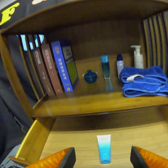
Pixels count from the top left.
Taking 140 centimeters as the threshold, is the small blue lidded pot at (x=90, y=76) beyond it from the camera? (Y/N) N.
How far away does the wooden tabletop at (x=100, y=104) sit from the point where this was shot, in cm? Around 38.9 centimeters.
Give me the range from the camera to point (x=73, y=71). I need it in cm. Around 62.2 centimeters.
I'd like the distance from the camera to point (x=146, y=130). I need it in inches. Around 13.6 inches.
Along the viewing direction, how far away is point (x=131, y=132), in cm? Around 35.4 centimeters.
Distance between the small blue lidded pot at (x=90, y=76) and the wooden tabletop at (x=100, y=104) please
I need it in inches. Around 8.6 inches.
